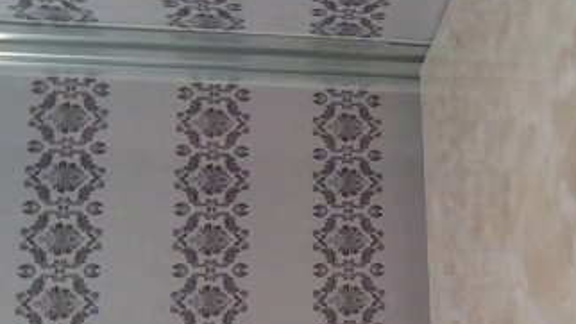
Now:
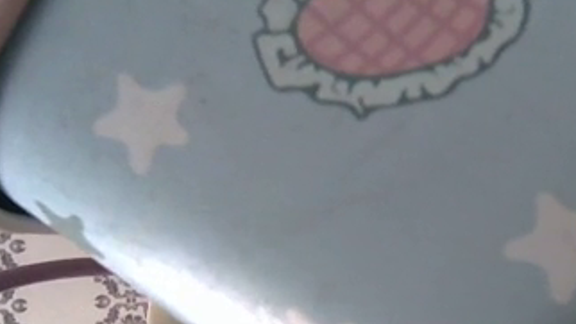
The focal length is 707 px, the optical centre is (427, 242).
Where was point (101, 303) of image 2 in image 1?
out of view
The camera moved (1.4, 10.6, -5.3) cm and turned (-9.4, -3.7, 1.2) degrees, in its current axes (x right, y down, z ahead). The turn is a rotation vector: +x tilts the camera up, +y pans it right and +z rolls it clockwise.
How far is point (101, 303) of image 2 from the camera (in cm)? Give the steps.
Match in image 1: out of view, so can't triangulate
Depth ≈ 70.6 cm
